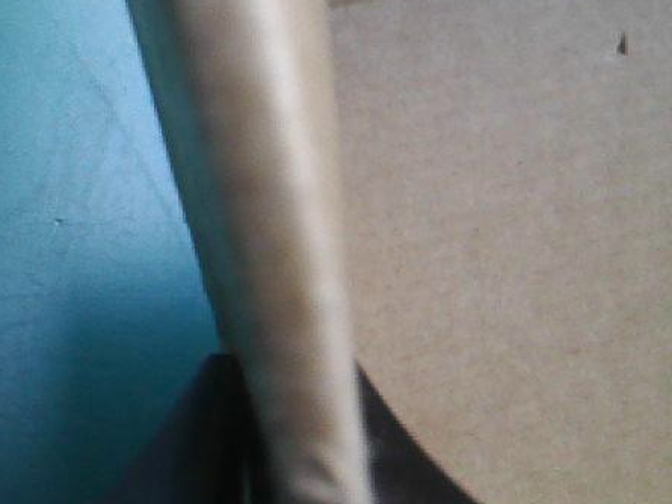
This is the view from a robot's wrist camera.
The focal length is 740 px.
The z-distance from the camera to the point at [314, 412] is 10.2 centimeters.
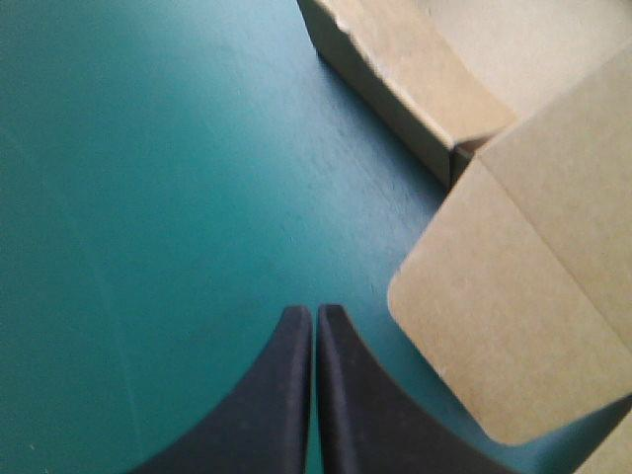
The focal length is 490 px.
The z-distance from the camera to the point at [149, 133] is 43.9 centimeters.
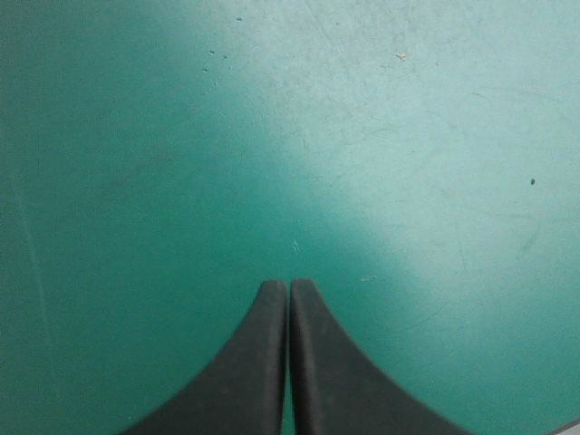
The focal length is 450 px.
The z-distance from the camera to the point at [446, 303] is 27.6 centimeters.
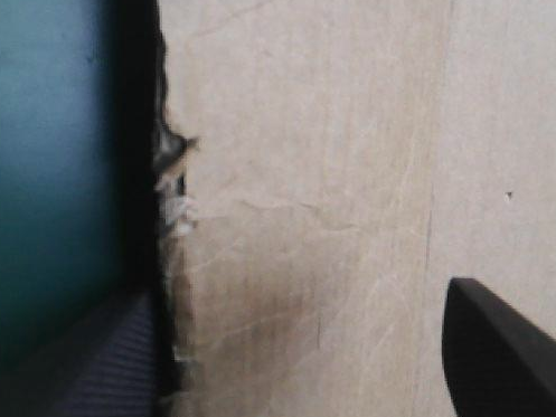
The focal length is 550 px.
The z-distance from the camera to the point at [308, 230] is 13.1 centimeters.
